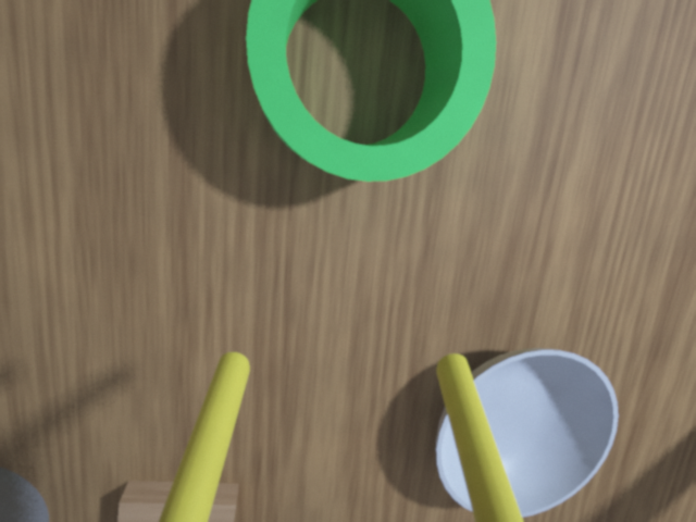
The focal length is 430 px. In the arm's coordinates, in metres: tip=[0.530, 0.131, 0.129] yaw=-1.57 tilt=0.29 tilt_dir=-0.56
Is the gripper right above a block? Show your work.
Block: pixel (154, 494)
Spot straight below the gripper: (309, 252)
Offset right in the picture ≈ -0.096 m
Offset up in the picture ≈ -0.146 m
Picture right, in the arm's axes = (cos(yaw), sin(yaw)) = (cos(-1.57), sin(-1.57)) = (0.001, -1.000)
Picture up, in the arm's axes = (-sin(yaw), cos(yaw)) = (1.000, 0.001)
Move = offset right · picture right + offset up · picture up = -0.096 · (0.001, -1.000) + (-0.146) · (1.000, 0.001) = (-0.146, 0.096) m
New position = tip + move = (0.530, 0.131) + (-0.146, 0.096) = (0.384, 0.227) m
Length of the move = √((-0.146)² + 0.096²) = 0.175 m
Lined up (within 0.02 m)? 0.175 ≥ 0.02, so no
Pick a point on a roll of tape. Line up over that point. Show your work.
Roll of tape: pixel (437, 111)
Spot straight below the gripper: (309, 252)
Offset right in the picture ≈ 0.057 m
Offset up in the picture ≈ 0.075 m
Picture right, in the arm's axes = (cos(yaw), sin(yaw)) = (cos(-1.57), sin(-1.57)) = (0.001, -1.000)
Picture up, in the arm's axes = (-sin(yaw), cos(yaw)) = (1.000, 0.001)
Move = offset right · picture right + offset up · picture up = 0.057 · (0.001, -1.000) + 0.075 · (1.000, 0.001) = (0.075, -0.057) m
New position = tip + move = (0.530, 0.131) + (0.075, -0.057) = (0.605, 0.074) m
Length of the move = √(0.075² + (-0.057)²) = 0.094 m
Lined up before moving (within 0.02 m)? 0.094 ≥ 0.02, so no
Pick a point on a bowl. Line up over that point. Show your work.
Bowl: pixel (538, 425)
Spot straight below the gripper: (309, 252)
Offset right in the picture ≈ 0.160 m
Offset up in the picture ≈ -0.130 m
Picture right, in the arm's axes = (cos(yaw), sin(yaw)) = (cos(-1.57), sin(-1.57)) = (0.001, -1.000)
Picture up, in the arm's axes = (-sin(yaw), cos(yaw)) = (1.000, 0.001)
Move = offset right · picture right + offset up · picture up = 0.160 · (0.001, -1.000) + (-0.130) · (1.000, 0.001) = (-0.130, -0.160) m
New position = tip + move = (0.530, 0.131) + (-0.130, -0.160) = (0.400, -0.029) m
Length of the move = √((-0.130)² + (-0.160)²) = 0.206 m
Lined up before moving (within 0.02 m)? 0.206 ≥ 0.02, so no
